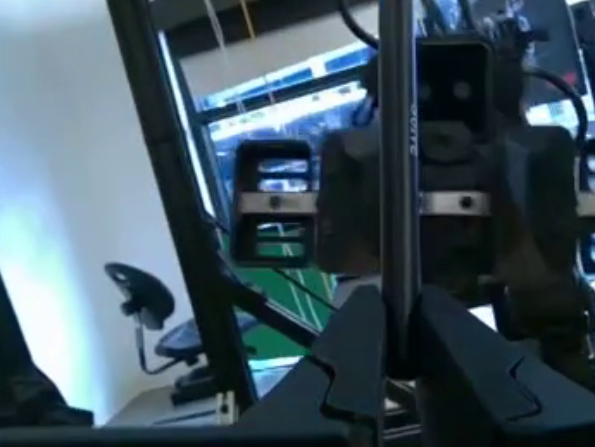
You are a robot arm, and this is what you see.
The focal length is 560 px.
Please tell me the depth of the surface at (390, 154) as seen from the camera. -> ~107 mm
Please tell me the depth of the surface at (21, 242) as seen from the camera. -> ~3147 mm
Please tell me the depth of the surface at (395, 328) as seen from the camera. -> ~97 mm
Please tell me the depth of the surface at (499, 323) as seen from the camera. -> ~576 mm
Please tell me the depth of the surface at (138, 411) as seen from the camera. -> ~3396 mm
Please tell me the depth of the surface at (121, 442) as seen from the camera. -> ~35 mm
